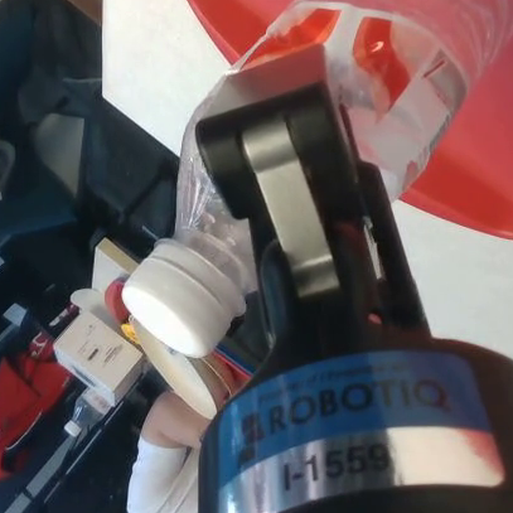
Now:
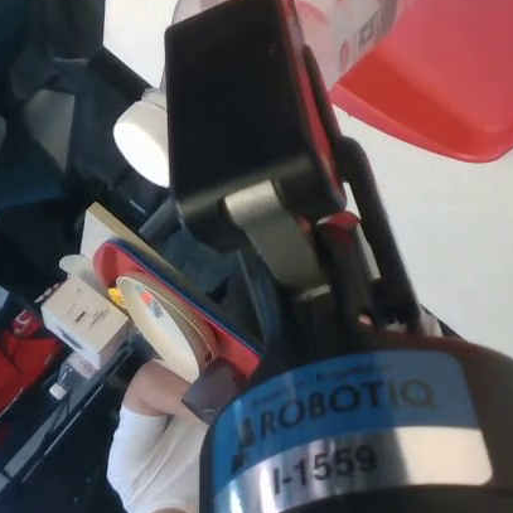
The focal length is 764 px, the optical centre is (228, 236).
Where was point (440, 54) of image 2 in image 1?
[474, 126]
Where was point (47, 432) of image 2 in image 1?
[68, 451]
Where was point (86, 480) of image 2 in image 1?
[108, 498]
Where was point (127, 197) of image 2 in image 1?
[140, 224]
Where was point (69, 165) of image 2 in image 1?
[81, 190]
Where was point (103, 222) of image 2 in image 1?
[114, 259]
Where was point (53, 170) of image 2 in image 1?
[64, 195]
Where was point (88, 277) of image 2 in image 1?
[101, 312]
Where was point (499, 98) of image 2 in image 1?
out of view
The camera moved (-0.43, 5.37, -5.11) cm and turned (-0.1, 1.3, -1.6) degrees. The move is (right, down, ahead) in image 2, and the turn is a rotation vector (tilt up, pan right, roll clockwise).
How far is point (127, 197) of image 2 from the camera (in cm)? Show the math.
Same point in image 1: (140, 224)
Lens distortion: small
With the camera's turn undone = (140, 224) rotated by (0.1, -1.3, 1.6) degrees = (123, 220)
Parallax in y = 220 - 197 = 23 px
Pixels from centre = 220 - 236 = -16 px
Depth = (focal length * move down - pixels from centre * move ahead) / parallax = (764 * 5.37 - (-16) * (-5.11)) / 23 = (4102.68 - 81.76) / 23 = 4020.92 / 23 = 174.8 cm
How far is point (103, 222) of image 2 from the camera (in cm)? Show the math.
Same point in image 1: (114, 259)
Lens distortion: small
With the camera's turn undone = (114, 259) rotated by (0.1, -1.3, 1.6) degrees = (96, 254)
Parallax in y = 254 - 222 = 32 px
Pixels from centre = 254 - 236 = 18 px
Depth = (focal length * move down - pixels from centre * move ahead) / parallax = (764 * 5.37 - 18 * (-5.11)) / 32 = (4102.68 - (-91.98)) / 32 = 4194.66 / 32 = 131.1 cm
